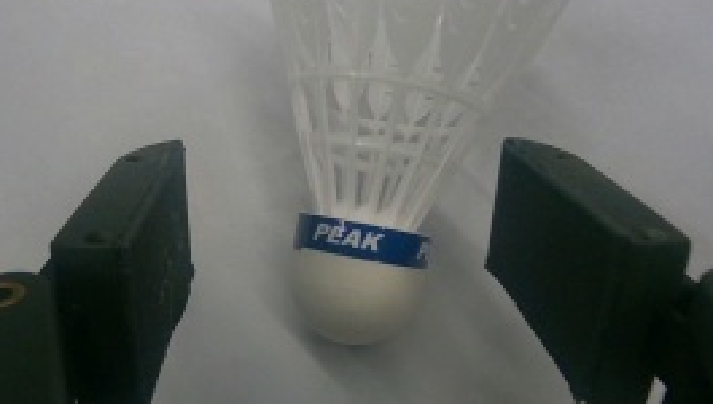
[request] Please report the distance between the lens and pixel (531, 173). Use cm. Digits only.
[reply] 9.2
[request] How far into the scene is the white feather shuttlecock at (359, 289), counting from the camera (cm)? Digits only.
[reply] 10.2
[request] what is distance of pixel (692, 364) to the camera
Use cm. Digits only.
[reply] 7.0
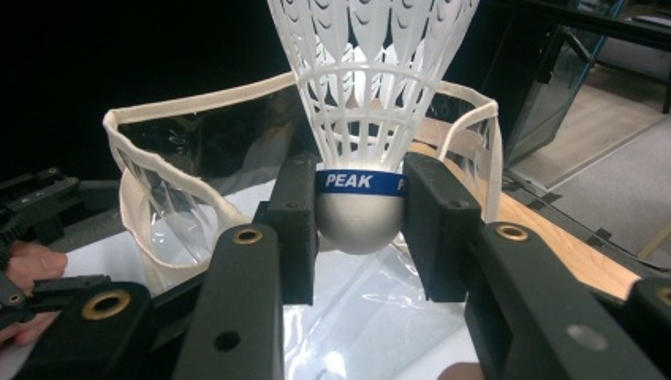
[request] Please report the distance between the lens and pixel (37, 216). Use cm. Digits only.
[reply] 25.7
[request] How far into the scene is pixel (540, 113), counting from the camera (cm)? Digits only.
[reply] 153.6
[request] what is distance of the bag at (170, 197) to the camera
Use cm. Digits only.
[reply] 20.2
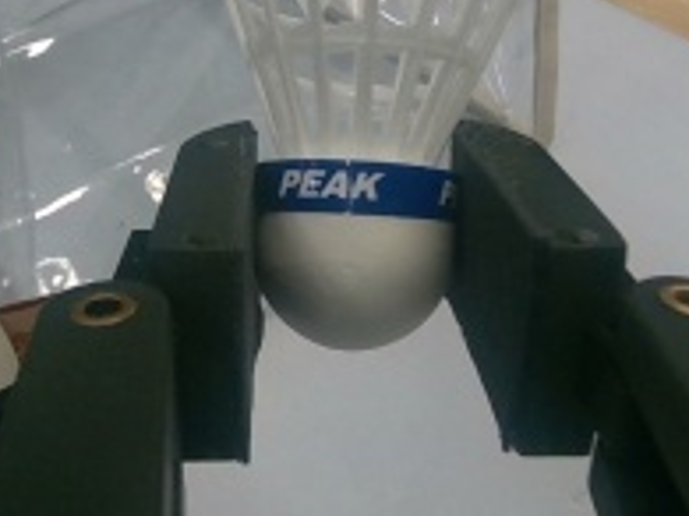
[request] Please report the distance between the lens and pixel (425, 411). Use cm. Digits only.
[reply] 25.6
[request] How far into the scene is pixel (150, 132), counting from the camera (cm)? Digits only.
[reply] 32.8
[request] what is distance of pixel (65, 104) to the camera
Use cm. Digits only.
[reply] 33.5
